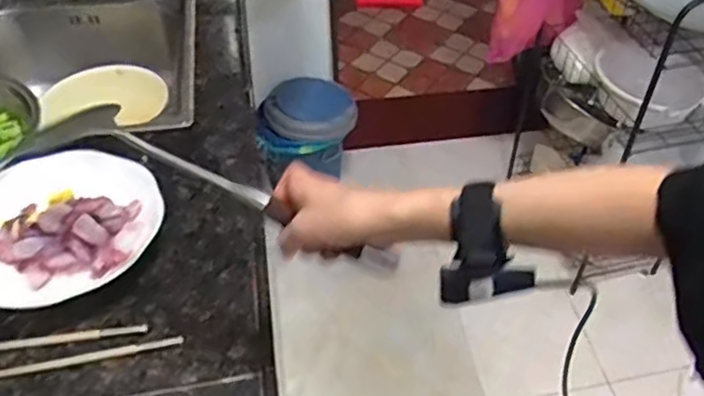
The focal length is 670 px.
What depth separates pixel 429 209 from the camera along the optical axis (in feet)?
1.561

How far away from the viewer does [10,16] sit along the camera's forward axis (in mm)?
1163

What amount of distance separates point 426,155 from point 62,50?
108.5 centimetres

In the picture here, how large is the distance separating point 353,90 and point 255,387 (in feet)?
5.768

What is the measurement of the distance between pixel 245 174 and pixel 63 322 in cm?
26.5

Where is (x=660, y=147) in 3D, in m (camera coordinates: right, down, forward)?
(0.681, -0.111, 1.400)

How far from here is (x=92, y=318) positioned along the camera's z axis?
0.698m

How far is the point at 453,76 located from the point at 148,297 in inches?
74.71

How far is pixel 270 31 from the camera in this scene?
66.88 inches

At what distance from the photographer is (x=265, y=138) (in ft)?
5.555

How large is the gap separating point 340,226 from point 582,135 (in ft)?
4.115

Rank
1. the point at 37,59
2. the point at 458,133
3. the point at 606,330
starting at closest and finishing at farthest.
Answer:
the point at 37,59
the point at 606,330
the point at 458,133

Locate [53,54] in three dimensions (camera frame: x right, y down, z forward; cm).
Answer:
(-52.6, -25.7, 124.7)

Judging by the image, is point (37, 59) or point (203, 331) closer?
point (203, 331)

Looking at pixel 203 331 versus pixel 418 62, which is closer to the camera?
pixel 203 331

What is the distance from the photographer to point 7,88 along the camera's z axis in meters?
0.848

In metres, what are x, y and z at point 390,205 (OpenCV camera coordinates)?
(0.028, 0.006, 0.485)

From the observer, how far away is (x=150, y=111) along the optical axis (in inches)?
45.81

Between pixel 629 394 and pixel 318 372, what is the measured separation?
27.39 inches

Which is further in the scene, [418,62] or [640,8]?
[418,62]

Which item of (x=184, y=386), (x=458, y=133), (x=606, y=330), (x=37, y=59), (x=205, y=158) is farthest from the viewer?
(x=458, y=133)

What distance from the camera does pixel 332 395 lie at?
1445mm

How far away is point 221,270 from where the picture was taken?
0.744m
